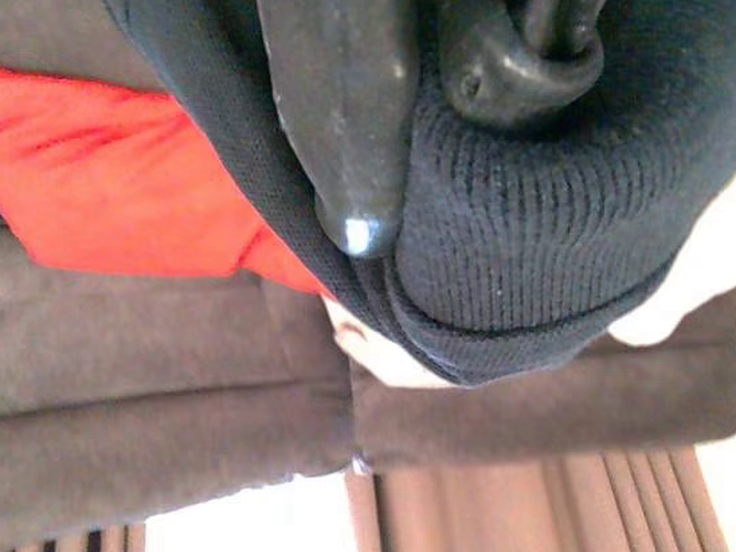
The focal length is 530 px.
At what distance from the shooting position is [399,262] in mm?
77

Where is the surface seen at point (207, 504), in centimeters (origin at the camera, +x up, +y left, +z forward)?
(-39.4, 27.8, 91.2)

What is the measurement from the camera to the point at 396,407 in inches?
35.94

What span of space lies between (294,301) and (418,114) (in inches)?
32.28

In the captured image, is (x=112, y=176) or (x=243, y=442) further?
(x=243, y=442)

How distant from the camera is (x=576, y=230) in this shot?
0.209ft

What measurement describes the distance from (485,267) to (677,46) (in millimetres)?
37

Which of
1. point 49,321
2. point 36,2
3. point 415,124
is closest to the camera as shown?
point 415,124

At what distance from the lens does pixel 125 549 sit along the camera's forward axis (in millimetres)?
1040

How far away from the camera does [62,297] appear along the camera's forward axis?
2.688 ft

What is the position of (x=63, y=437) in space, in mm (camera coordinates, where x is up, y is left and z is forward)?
(-252, 476, 831)

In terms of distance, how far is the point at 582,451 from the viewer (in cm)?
97.4

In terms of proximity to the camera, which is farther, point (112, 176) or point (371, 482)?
point (371, 482)

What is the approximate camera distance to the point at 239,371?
34.71 inches

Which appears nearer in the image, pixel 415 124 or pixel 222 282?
pixel 415 124

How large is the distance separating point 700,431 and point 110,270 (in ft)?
3.59

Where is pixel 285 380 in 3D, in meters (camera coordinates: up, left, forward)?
(-0.177, 0.141, 0.905)

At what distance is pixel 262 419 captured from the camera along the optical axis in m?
0.89

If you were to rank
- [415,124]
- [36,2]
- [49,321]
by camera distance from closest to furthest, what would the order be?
[415,124] < [36,2] < [49,321]

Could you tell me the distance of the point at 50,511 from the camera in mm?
828

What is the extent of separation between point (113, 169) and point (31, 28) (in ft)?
0.49

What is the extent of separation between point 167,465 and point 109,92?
0.58m
